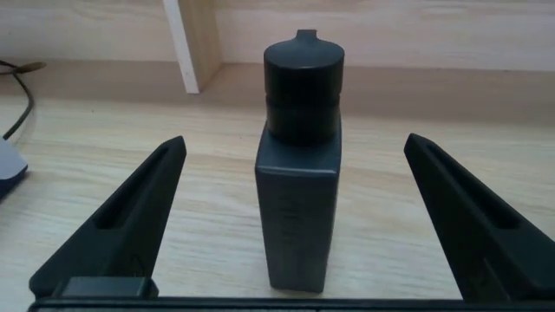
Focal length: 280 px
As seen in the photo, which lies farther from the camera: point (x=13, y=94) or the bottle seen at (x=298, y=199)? point (x=13, y=94)
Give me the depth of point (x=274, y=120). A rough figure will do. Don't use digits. five inches
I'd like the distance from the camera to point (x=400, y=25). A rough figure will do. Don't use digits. fourteen inches
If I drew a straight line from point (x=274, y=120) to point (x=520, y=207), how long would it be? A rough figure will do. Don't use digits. eight inches
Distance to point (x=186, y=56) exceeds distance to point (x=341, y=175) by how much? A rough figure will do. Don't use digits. four inches
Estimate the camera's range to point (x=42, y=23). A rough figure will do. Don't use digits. eighteen inches
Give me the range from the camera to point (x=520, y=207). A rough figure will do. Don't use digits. eight inches
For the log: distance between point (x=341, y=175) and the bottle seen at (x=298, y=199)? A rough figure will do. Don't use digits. five inches
